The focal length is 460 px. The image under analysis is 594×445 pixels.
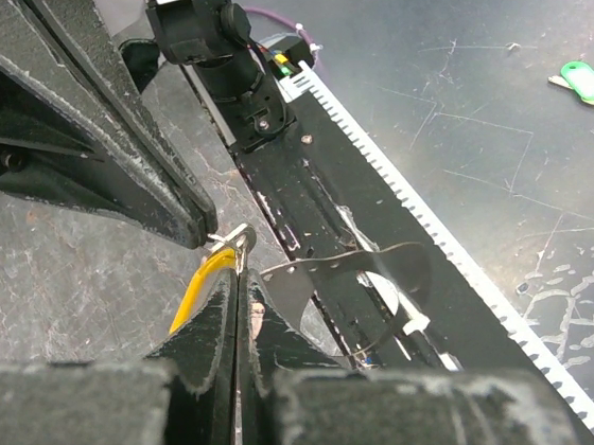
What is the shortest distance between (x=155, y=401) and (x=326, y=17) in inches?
24.09

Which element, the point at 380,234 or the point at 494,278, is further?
the point at 380,234

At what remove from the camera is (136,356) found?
1.414 feet

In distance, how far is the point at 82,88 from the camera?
0.113 m

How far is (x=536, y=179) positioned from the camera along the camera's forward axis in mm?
414

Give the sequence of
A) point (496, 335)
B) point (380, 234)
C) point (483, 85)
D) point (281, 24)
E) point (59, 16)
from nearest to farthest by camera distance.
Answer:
point (59, 16), point (496, 335), point (380, 234), point (483, 85), point (281, 24)

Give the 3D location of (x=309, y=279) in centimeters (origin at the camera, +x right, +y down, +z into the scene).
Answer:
(0.9, 5.2, 42.3)

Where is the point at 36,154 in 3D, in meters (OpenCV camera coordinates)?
(-0.087, -0.023, 0.144)

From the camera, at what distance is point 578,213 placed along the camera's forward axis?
0.392 metres

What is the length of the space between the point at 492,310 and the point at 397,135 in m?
0.191

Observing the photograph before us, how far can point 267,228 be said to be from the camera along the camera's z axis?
0.461 metres

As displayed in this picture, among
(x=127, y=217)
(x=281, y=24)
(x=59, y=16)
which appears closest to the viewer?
(x=59, y=16)

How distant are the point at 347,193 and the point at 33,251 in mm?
385

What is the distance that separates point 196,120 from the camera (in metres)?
0.559

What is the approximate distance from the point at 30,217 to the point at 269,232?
0.335 m

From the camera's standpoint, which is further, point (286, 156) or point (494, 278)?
point (286, 156)

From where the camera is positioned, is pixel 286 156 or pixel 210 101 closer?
pixel 286 156

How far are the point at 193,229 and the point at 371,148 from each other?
0.368 m

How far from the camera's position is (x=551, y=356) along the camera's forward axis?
351mm

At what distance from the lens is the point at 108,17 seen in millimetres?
687

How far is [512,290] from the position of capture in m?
0.378

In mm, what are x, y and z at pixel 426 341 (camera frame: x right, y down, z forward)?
(101, 94, 376)

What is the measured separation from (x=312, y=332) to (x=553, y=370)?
17.8cm
